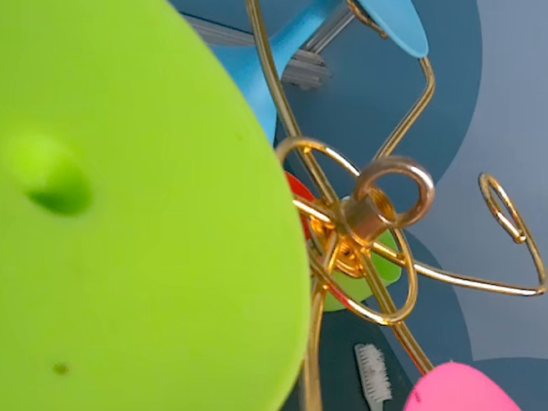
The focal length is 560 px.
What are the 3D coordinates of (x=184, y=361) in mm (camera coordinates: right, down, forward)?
(-10, 18, 70)

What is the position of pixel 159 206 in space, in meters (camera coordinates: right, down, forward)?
(-0.014, 0.001, 0.081)

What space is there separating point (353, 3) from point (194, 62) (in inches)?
5.15

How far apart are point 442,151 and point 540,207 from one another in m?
0.149

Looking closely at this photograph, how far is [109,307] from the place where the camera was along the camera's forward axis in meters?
0.069

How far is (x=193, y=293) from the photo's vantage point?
0.252 feet

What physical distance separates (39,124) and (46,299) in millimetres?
21

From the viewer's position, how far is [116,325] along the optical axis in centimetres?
6.8

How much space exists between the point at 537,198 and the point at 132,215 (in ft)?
2.254

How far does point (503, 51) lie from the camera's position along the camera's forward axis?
2.234 feet

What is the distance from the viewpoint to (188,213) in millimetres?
84

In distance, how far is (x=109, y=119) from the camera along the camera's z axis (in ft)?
0.273

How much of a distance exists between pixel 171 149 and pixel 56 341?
0.033 m

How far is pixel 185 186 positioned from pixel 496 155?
0.681 metres

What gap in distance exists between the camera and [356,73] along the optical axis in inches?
31.34

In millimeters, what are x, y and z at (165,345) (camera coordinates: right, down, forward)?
(-12, 16, 70)

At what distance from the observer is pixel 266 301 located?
0.084m

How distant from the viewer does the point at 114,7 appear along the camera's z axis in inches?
3.58
